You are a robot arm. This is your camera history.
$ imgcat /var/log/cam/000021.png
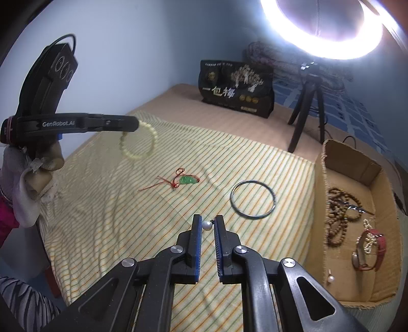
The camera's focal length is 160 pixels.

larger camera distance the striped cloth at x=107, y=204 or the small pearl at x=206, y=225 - the striped cloth
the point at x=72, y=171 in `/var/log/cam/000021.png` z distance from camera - 32.0cm
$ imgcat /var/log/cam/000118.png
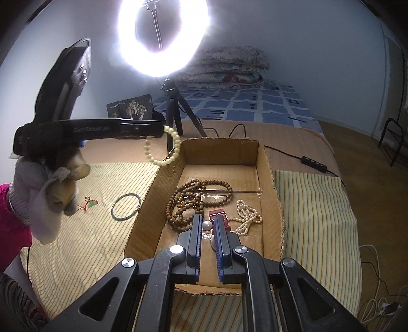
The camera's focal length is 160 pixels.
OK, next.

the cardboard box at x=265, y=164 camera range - 24.8cm
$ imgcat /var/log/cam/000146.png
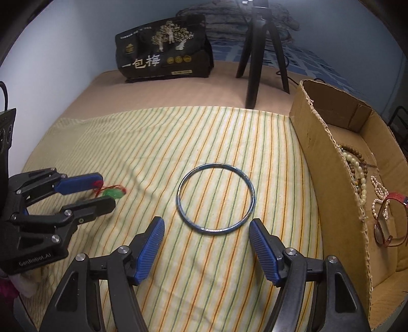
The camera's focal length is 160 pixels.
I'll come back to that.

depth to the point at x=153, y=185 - 14.9cm
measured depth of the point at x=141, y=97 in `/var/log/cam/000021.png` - 53.4cm
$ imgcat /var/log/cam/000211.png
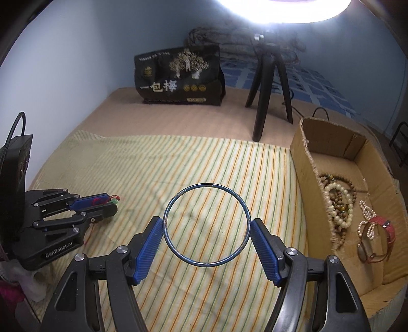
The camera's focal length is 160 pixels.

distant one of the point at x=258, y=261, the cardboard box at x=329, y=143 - the cardboard box at x=329, y=143
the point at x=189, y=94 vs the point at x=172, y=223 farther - the point at x=189, y=94
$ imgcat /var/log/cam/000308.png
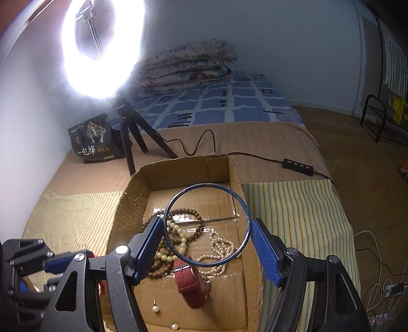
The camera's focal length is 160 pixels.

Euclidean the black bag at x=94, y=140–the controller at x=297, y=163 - 55.5cm
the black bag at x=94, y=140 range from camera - 39.2cm
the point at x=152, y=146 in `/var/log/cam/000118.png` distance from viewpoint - 45.7cm
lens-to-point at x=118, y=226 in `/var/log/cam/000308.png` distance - 19.4cm
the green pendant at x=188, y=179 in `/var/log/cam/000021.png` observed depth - 26.3cm
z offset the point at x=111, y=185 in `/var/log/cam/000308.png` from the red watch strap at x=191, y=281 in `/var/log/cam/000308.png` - 22.4cm
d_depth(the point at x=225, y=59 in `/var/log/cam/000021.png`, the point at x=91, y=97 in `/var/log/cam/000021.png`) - 39.4cm
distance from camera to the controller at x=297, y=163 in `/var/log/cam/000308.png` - 28.4cm
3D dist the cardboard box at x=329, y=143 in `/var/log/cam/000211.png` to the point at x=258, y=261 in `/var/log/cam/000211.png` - 22.2cm
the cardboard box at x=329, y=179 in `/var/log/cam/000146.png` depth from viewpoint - 9.6cm
